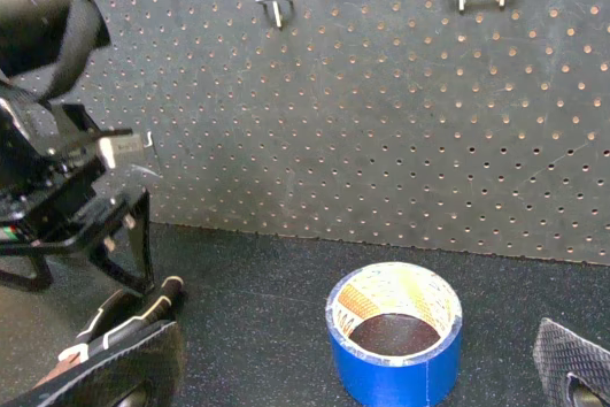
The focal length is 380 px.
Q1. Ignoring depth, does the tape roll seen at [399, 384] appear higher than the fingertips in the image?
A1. No.

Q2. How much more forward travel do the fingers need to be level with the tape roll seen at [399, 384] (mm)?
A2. 75 millimeters or so.

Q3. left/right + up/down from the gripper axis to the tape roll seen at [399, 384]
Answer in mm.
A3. Go 22 millimeters right and 123 millimeters down.

